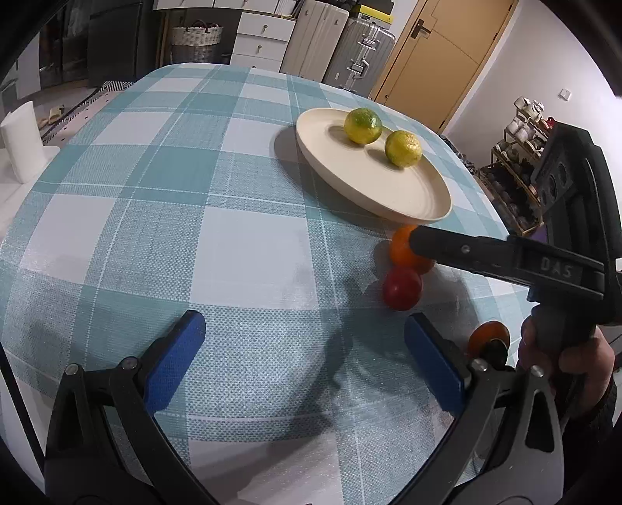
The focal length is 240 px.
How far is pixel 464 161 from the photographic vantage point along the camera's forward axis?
6.317 ft

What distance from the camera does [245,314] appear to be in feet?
0.470

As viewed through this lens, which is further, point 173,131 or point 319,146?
point 319,146

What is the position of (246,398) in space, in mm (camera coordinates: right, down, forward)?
(-33, 88, 112)

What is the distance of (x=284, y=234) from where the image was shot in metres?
0.191

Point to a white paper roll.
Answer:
(21,142)

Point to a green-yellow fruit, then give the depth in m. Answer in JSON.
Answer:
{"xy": [362, 126], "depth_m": 0.285}

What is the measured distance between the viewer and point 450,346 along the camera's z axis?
0.083 metres

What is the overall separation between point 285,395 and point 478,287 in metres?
0.259

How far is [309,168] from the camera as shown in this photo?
0.255 metres

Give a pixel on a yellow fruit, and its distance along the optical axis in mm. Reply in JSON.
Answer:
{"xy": [403, 148], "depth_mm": 288}

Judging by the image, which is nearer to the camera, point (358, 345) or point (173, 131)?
point (358, 345)

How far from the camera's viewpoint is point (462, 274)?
0.238 metres

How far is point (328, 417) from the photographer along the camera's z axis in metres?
0.118

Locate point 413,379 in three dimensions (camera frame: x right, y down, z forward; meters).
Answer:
(0.082, 0.103, 0.147)

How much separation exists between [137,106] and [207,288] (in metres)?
0.310

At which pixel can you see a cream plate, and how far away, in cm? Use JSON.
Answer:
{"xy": [408, 194], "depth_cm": 28.7}

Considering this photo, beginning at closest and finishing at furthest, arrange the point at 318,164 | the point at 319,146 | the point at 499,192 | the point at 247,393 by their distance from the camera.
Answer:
the point at 247,393 < the point at 318,164 < the point at 319,146 < the point at 499,192

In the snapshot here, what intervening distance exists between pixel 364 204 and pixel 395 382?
15.4cm

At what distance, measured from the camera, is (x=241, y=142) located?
0.248 metres

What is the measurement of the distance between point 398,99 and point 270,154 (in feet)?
8.615

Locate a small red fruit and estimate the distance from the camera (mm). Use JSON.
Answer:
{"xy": [402, 288], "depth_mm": 164}
